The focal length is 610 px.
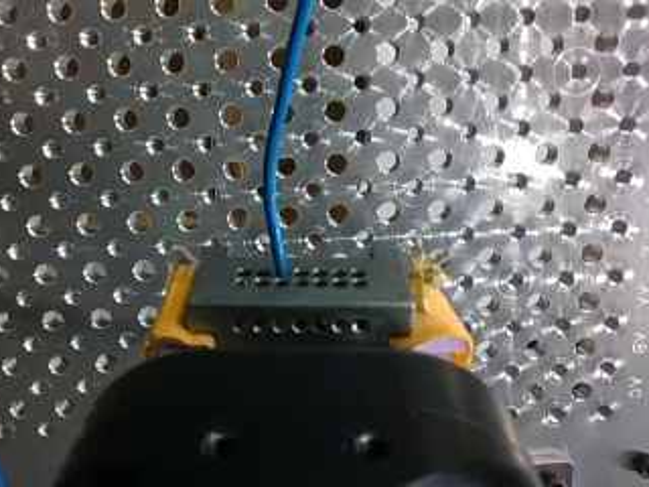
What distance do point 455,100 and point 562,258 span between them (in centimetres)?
7.8

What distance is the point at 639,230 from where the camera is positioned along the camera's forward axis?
0.249 m

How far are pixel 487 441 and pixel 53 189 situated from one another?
21.2 centimetres

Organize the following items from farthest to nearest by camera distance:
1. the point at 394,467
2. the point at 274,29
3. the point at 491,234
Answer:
the point at 491,234 > the point at 274,29 > the point at 394,467

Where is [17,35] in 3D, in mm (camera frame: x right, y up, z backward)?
(-115, 78, -225)

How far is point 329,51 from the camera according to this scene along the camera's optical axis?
23.0 cm

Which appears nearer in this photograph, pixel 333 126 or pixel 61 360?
pixel 333 126

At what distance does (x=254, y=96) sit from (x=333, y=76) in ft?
0.102

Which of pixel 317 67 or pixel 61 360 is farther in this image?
pixel 61 360

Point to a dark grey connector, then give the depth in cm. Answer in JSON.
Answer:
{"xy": [297, 297], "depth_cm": 11.6}

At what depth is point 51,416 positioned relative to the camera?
0.852 feet

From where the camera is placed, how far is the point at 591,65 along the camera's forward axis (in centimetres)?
23.4

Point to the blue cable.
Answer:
(272, 153)

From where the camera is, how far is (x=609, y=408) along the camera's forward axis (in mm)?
265

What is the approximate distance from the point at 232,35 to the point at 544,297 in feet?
0.531

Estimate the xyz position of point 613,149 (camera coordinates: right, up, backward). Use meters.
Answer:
(0.111, 0.036, -0.241)

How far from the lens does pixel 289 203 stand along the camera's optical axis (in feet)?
0.793

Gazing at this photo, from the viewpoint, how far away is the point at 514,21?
9.02 inches

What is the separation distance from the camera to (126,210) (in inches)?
9.48
